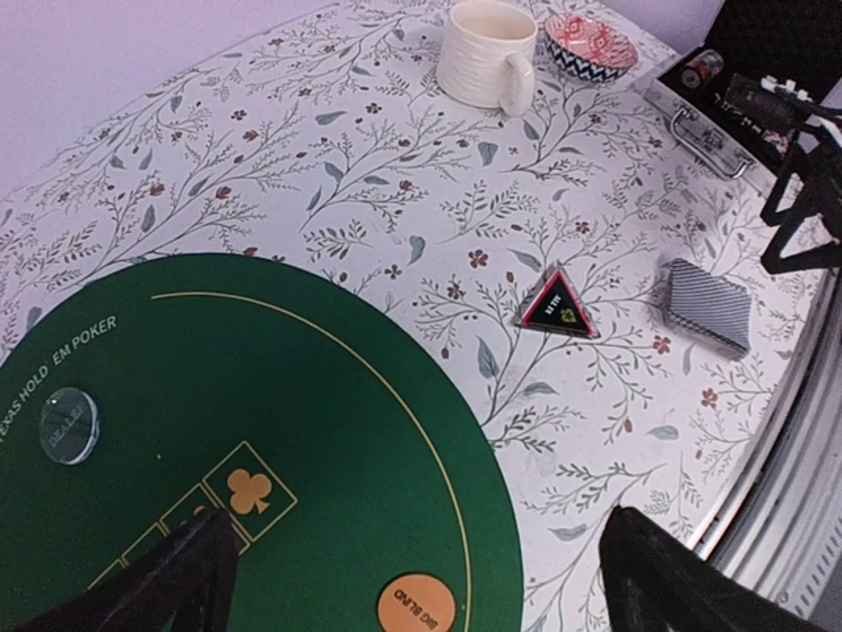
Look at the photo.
> on the wrist cam picture how far up or down is the cream mug from where the fingers aim
[cm] Roughly is fine. Say it as you would aloud.
thirteen centimetres up
> If I wanted my jaws lined up with the handle at column 516, row 102, how far would I slide sideways (cm)? Roughly is fine. Say it as you would aloud.
nine centimetres right
> Figure out whether the cream mug lies left or right of the hand.
right
> Along the line the hand is pointing, how far ahead of the fingertips does the cream mug lie (cm)? Roughly is fine. Say it as you would aloud.
thirty-eight centimetres
> What's the vertical misalignment between the gripper heading and the handle at column 516, row 102, seen in the wrist cam (cm)? Roughly is fine. Say it as you would aloud.
ten centimetres up
